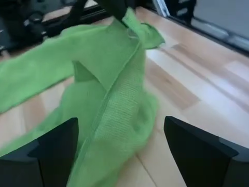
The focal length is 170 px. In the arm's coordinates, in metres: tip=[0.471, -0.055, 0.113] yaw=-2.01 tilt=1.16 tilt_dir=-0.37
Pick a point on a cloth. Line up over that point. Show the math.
Cloth: pixel (113, 104)
Where the gripper would land: (130, 185)
Gap right in the picture ≈ -0.005 m
Gap up in the picture ≈ 0.036 m
Picture right, in the arm's axes = (cos(yaw), sin(yaw)) = (cos(-2.01), sin(-2.01)) = (-0.425, -0.905)
Picture up, in the arm's axes = (-sin(yaw), cos(yaw)) = (0.905, -0.425)
Move = gap right × picture right + gap up × picture up = -0.005 × (-0.425, -0.905) + 0.036 × (0.905, -0.425) = (0.035, -0.011) m
Target = tip + move = (0.471, -0.055) + (0.035, -0.011) = (0.506, -0.066) m
Distance to move = √(0.035² + (-0.011)²) = 0.037 m
Lined up to begin with (within 0.02 m)? 0.037 ≥ 0.02, so no
